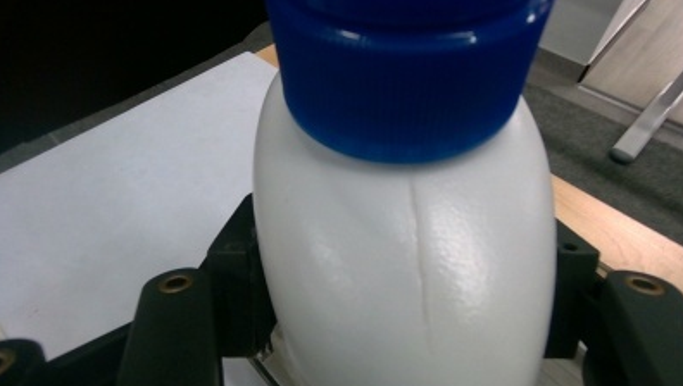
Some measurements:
Q1. So how far away from us is pixel <606, 128> in this picture? Roughly is fine.
A1. 49 in

Q2. Camera distance of pixel <6, 109>? Roughly is fine.
A2. 43 in

Q3. Pixel <514, 333> vs pixel <644, 130>: is the first one nearer the camera? (Y/N)
A3. Y

Q4. Let me check the distance from pixel <192, 216> to the white bottle at pixel <407, 269>. Roughly is fine.
A4. 11 in

Q5. Range to pixel <192, 216>? Roughly is fine.
A5. 12 in

